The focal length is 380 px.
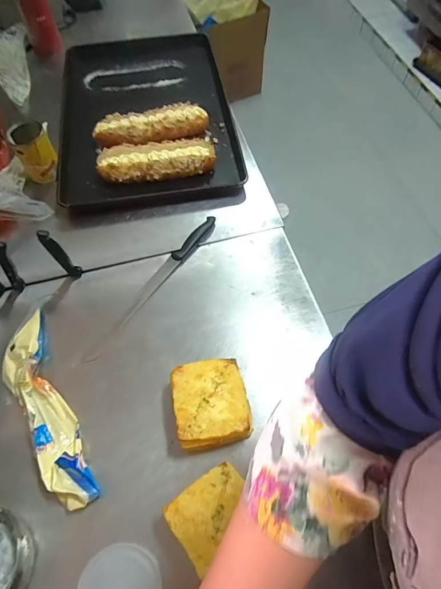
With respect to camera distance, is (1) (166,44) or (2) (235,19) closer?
(1) (166,44)

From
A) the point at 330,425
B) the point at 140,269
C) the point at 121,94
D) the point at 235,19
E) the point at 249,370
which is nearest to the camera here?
the point at 330,425

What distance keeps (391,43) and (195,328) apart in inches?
77.76

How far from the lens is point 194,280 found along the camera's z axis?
76.2cm

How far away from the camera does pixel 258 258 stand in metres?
0.781

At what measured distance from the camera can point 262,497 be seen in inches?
10.67

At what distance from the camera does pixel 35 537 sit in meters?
0.554

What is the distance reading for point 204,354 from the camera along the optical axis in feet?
2.271

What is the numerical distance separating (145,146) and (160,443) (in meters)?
0.629

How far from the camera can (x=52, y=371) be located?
2.080ft

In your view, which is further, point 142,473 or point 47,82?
point 47,82

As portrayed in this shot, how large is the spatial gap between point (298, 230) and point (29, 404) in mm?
1564

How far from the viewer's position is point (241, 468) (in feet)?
1.904

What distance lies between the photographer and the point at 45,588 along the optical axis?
1.815 ft

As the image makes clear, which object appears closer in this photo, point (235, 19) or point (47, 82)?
point (47, 82)

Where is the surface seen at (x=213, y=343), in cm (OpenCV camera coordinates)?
(-1.3, 9.0, 70.1)

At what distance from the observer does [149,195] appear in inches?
32.82

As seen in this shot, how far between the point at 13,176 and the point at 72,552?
0.725 m

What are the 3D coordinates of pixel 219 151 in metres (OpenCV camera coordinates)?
(-0.002, -0.347, 0.921)

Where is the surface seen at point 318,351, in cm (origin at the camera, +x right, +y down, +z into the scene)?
(17.5, 10.3, 68.0)

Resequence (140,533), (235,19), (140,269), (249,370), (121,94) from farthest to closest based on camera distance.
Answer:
1. (235,19)
2. (121,94)
3. (140,269)
4. (249,370)
5. (140,533)

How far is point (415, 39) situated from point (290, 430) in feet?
7.312

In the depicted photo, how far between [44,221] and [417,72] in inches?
75.01
